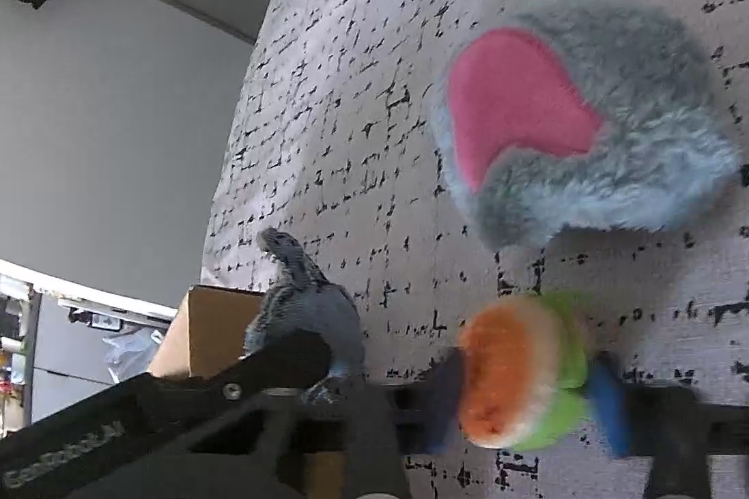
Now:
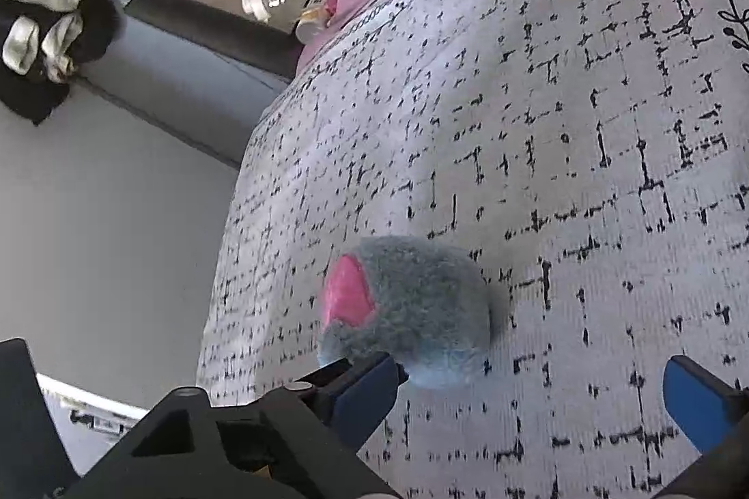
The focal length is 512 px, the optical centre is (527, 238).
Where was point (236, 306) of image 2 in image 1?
[256, 159]
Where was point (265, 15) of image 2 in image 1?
out of view
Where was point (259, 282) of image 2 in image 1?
[288, 127]
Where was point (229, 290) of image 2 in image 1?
[247, 143]
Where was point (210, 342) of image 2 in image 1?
[222, 206]
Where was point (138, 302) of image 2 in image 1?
[142, 185]
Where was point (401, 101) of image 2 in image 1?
out of view
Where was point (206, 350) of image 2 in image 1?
[216, 217]
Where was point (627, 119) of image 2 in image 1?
out of view
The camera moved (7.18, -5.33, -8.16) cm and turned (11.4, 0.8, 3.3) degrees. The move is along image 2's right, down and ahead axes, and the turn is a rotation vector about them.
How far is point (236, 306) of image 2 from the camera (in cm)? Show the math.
Match in image 1: (256, 159)
Lens distortion: too large to triangulate
Depth by eye ≈ 53.7 cm
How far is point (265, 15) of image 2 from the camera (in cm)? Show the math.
Match in image 1: out of view, so can't triangulate
Depth by eye ≈ 75.5 cm
